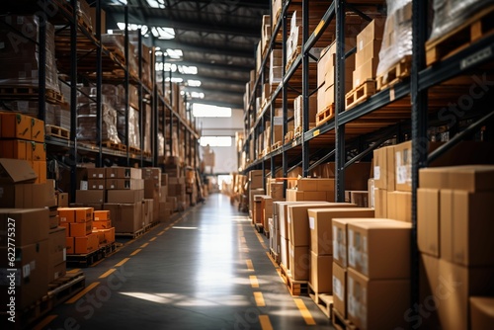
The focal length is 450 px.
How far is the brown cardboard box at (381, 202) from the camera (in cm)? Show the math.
Opposite edges: (380, 188), (380, 218)
True span ~ 30.9 cm
Apparent span = 218 - 188 = 30 px
Distance from the camera = focal length * true span / apparent span = 450 * 30.9 / 30 = 463.5 cm
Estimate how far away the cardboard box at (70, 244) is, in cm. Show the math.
Opposite edges: (70, 236), (70, 254)
True span ~ 31.4 cm
Apparent span = 254 - 236 = 18 px
Distance from the camera = focal length * true span / apparent span = 450 * 31.4 / 18 = 785.0 cm
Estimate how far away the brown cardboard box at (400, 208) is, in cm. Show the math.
Opposite edges: (399, 191), (399, 220)
True span ~ 27.7 cm
Apparent span = 220 - 191 = 29 px
Distance from the camera = focal length * true span / apparent span = 450 * 27.7 / 29 = 429.8 cm
